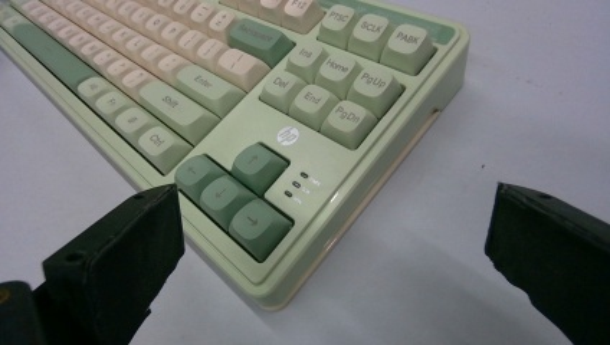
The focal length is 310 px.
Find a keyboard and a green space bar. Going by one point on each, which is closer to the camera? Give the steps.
Keyboard: pixel (263, 102), depth ≈ 15.0 cm
Green space bar: pixel (62, 62), depth ≈ 19.9 cm
Depths: 15.0 < 19.9
Closer to the camera: keyboard
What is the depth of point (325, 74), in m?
0.14
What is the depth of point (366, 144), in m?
0.13
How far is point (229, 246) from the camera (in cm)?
11.7
